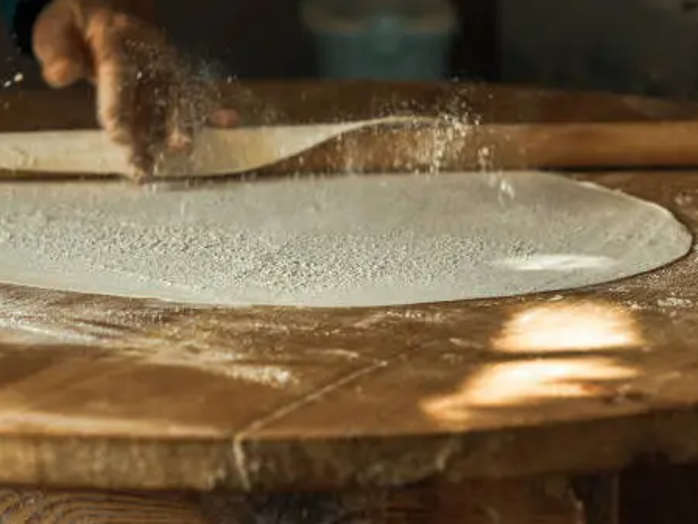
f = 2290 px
range to the thin flatbread dough at (112, 159) ... 1.60m
